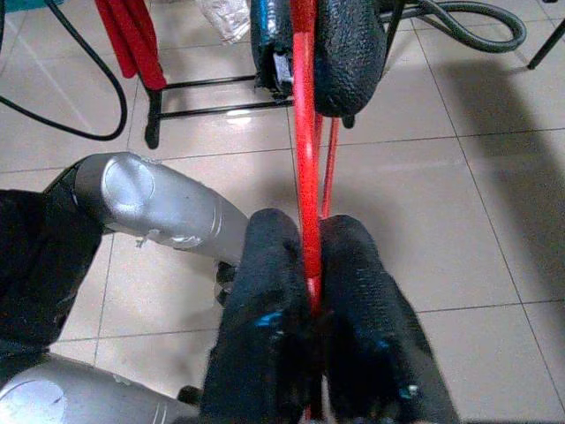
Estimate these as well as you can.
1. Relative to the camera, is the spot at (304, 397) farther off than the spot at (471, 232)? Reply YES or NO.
NO
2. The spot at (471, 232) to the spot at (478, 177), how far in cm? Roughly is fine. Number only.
18
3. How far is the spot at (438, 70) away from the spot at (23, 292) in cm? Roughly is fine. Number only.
133
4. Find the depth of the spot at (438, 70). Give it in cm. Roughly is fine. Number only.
124
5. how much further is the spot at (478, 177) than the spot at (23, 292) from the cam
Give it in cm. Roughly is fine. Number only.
72
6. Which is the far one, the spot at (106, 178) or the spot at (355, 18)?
spot at (106, 178)
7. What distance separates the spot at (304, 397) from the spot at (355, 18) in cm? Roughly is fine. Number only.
8
